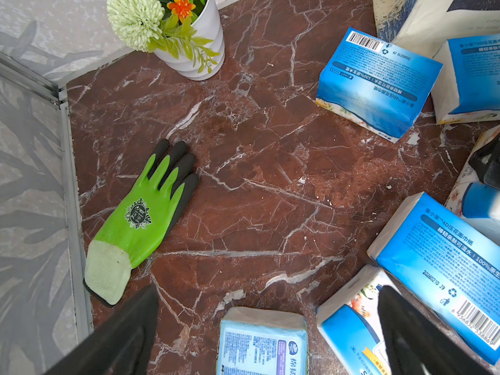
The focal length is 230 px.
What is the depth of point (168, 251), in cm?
35.5
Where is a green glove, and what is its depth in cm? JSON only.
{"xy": [131, 234], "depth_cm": 35.3}
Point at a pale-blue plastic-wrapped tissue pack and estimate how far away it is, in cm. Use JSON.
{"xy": [263, 338], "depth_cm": 25.5}
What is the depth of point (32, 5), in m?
0.373
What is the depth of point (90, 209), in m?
0.393
